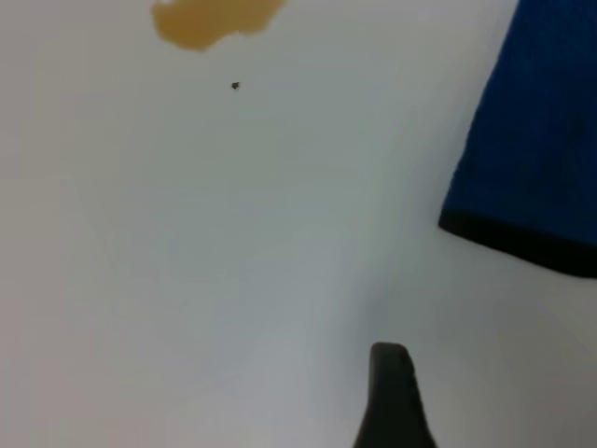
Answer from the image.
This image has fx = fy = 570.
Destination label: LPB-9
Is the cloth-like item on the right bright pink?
No, it is dark blue with a black edge.

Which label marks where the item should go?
The item should go to the place labelled LPB-9.

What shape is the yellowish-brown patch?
It is an irregular blob with a wavy, rounded edge.

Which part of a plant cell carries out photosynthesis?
The chloroplast

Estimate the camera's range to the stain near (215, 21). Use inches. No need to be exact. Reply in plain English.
About 12 inches from the camera.

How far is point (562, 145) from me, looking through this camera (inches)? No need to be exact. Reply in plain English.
11 inches, roughly.

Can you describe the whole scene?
A pale, smooth surface fills most of the view, with a yellowish-brown patch and a tiny dark speck near the top. Part of a dark blue item with a black edge lies on the right, and a dark gripper tip reaches in from the bottom.

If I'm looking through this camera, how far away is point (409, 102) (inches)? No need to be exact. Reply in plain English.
Point (409, 102) sits about 12 inches away.

